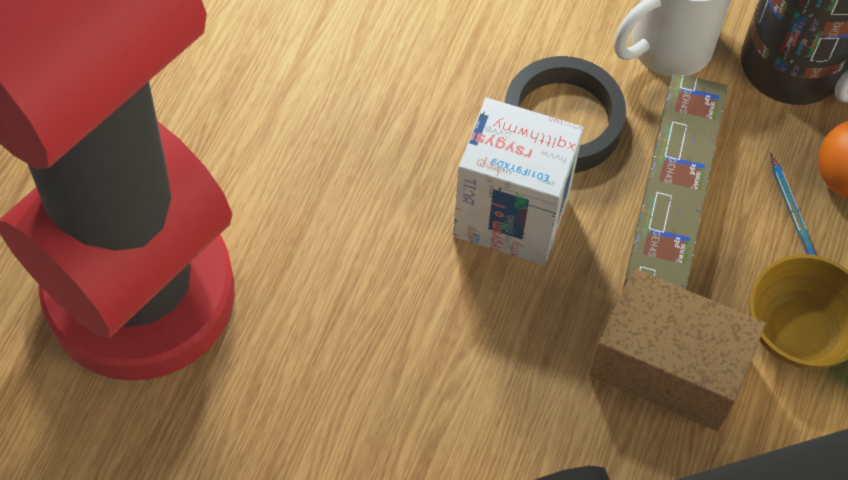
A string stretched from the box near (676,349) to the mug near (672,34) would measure 27.8 cm.
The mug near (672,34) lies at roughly 120.0 cm from the camera.
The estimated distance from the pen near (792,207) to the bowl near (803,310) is 8.9 cm.
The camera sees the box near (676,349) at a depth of 106.8 cm.
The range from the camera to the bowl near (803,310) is 114.9 cm.
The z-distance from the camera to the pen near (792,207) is 118.6 cm.
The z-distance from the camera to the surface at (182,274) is 108.7 cm.
